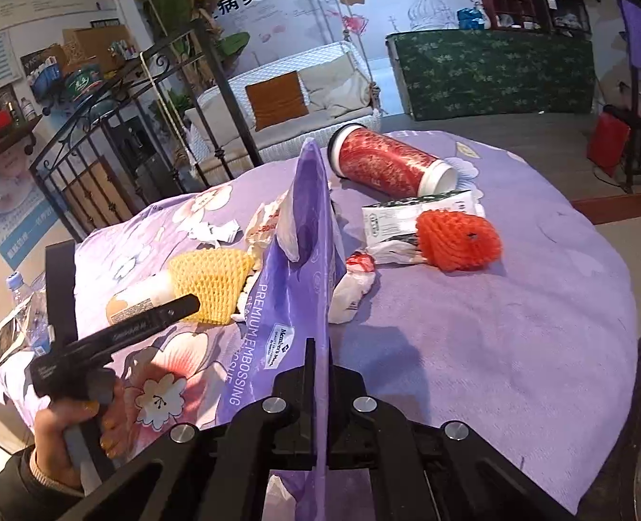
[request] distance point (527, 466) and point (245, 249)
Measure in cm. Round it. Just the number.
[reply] 40
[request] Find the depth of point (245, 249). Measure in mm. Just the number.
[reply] 405
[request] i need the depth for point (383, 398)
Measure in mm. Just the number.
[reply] 177
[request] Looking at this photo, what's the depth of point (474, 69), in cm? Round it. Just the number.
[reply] 167
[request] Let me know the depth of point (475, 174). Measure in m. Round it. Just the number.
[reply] 0.36
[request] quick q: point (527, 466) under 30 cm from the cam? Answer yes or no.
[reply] Yes
